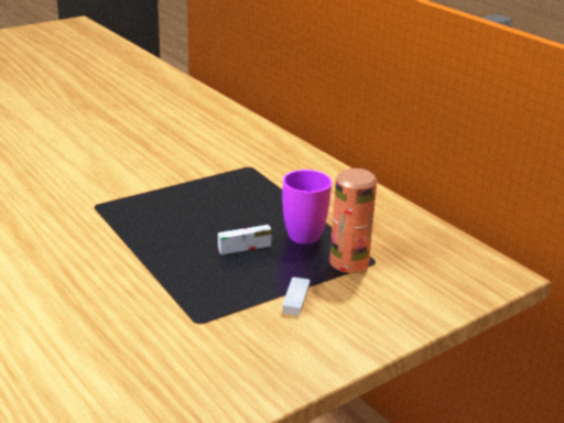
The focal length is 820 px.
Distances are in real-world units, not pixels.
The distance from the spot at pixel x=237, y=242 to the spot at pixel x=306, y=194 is 12 cm.
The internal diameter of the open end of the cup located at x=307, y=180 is 6 cm.
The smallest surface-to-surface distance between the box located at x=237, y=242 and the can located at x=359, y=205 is 9 cm.
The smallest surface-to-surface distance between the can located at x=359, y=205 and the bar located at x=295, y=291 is 5 cm.
